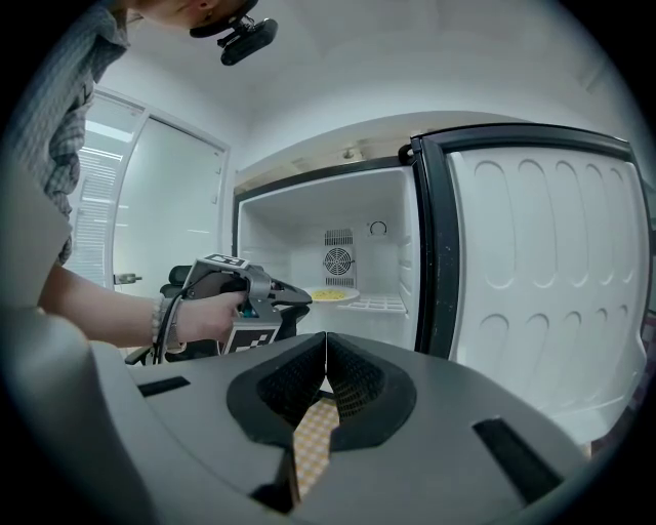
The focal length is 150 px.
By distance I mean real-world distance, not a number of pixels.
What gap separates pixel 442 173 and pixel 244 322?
0.857 feet

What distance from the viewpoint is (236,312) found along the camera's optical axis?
0.533 feet

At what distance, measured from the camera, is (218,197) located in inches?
53.47

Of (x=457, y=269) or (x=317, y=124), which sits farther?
(x=317, y=124)

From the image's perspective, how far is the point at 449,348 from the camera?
0.141m

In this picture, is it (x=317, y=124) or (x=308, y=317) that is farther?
(x=317, y=124)

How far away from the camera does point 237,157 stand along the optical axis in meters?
1.475

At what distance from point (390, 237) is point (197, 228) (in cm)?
158.4

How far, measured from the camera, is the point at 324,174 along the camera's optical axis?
25.8cm

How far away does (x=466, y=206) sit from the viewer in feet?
0.436

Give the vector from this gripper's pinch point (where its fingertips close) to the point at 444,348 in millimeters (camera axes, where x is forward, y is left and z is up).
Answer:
(38, -146, -53)

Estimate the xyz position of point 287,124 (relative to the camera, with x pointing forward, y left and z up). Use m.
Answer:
(1.290, 0.419, 1.406)

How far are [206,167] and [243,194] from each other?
5.020 feet

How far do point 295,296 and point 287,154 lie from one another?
5.275 ft

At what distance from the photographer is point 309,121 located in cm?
118.6

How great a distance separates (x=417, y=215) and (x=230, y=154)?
2032 mm

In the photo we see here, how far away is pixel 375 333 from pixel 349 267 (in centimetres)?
21.6

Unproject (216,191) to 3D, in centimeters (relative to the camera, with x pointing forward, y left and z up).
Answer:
(133.3, 115.0, 70.6)

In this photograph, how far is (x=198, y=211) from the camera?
116.9cm

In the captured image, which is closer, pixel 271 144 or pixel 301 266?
pixel 301 266

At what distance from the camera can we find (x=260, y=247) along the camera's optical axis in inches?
15.66

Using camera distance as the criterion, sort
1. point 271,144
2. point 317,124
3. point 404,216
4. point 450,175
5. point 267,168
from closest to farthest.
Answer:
point 450,175, point 404,216, point 317,124, point 271,144, point 267,168

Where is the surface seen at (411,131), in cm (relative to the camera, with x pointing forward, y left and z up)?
(100.7, -71.7, 109.2)

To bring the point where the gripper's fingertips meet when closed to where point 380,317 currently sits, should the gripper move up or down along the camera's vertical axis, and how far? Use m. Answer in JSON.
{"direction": "down", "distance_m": 0.116}

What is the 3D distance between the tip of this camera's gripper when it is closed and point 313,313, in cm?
41.2

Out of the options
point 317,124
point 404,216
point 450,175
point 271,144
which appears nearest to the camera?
point 450,175

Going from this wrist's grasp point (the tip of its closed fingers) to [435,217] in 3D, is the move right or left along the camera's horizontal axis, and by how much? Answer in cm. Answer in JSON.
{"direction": "right", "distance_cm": 13.1}
